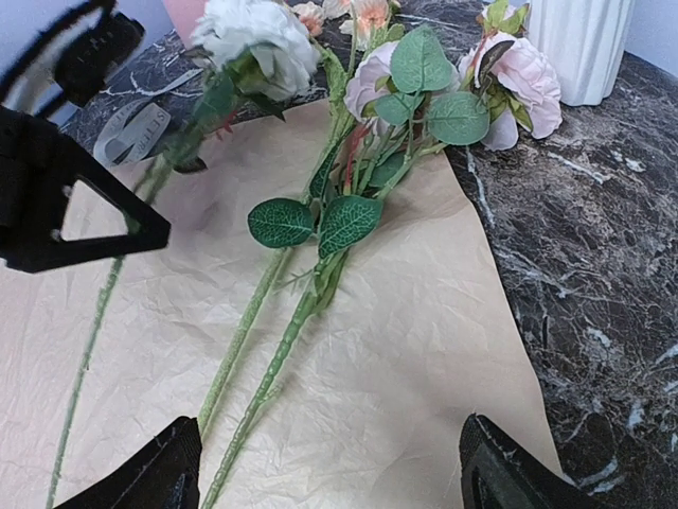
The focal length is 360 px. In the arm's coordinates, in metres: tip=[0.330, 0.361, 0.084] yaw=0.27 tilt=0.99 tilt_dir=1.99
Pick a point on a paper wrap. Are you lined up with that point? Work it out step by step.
Paper wrap: pixel (415, 347)
Where the gripper would land if it went straight down: (366, 442)
Offset right in the picture: about 0.026 m
Offset up in the picture: about 0.045 m
Picture right, in the arm's axes = (cos(yaw), sin(yaw)) = (cos(0.27), sin(0.27)) = (0.964, 0.267)
Picture up, in the arm's axes = (-sin(yaw), cos(yaw)) = (-0.267, 0.964)
Move = offset right * picture right + offset up * picture up = 0.026 * (0.964, 0.267) + 0.045 * (-0.267, 0.964) = (0.013, 0.050) m
Target = tip + move = (0.330, 0.361) + (0.013, 0.050) = (0.343, 0.411) m
Length of the move = sqrt(0.013^2 + 0.050^2) = 0.052 m
Lined up (within 0.02 m)? 0.052 >= 0.02, so no
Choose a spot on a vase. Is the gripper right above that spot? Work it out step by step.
Vase: pixel (583, 34)
Where the gripper would land if it went straight down: (366, 442)
Offset right in the picture: about 0.169 m
Offset up in the picture: about 0.204 m
Picture right, in the arm's axes = (cos(yaw), sin(yaw)) = (cos(0.27), sin(0.27)) = (0.964, 0.267)
Picture up, in the arm's axes = (-sin(yaw), cos(yaw)) = (-0.267, 0.964)
Move = offset right * picture right + offset up * picture up = 0.169 * (0.964, 0.267) + 0.204 * (-0.267, 0.964) = (0.108, 0.242) m
Target = tip + move = (0.330, 0.361) + (0.108, 0.242) = (0.438, 0.603) m
Length of the move = sqrt(0.108^2 + 0.242^2) = 0.265 m
Lined up (within 0.02 m)? 0.265 >= 0.02, so no
